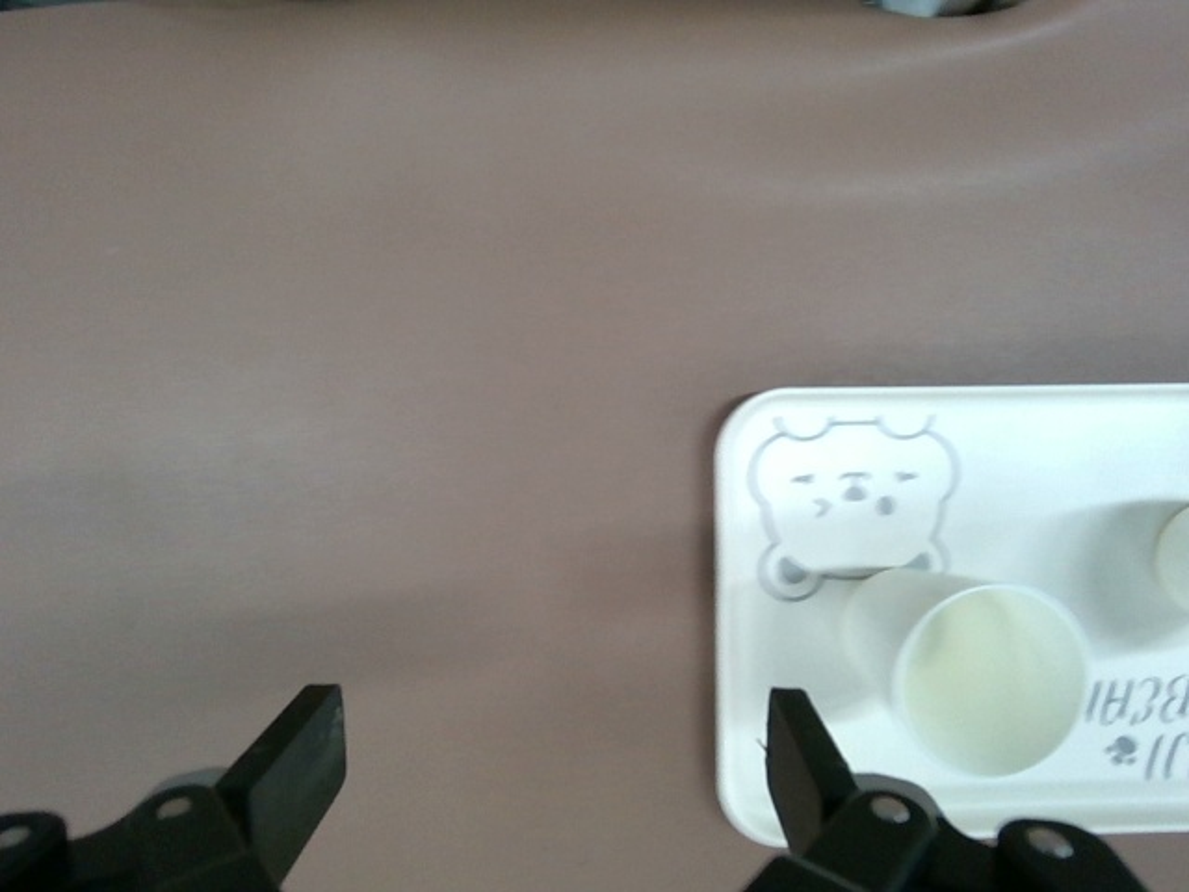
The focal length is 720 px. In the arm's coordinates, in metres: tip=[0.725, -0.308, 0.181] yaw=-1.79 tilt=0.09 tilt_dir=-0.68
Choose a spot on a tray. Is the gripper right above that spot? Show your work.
Tray: at (1046, 487)
Going straight down, the gripper lands at: (564, 580)
Error right in the image ≈ 0.240 m
Error up in the image ≈ 0.038 m
Image right, in the arm's axes = (cos(yaw), sin(yaw)) = (cos(-1.79), sin(-1.79)) = (-0.217, -0.976)
Image up, in the arm's axes = (-sin(yaw), cos(yaw)) = (0.976, -0.217)
Move = error right × image right + error up × image up = 0.240 × (-0.217, -0.976) + 0.038 × (0.976, -0.217) = (-0.015, -0.242) m
Target = tip + move = (0.725, -0.308) + (-0.015, -0.242) = (0.710, -0.550) m
Distance to move = √((-0.015)² + (-0.242)²) = 0.242 m
Lined up (within 0.02 m)? 0.242 ≥ 0.02, so no
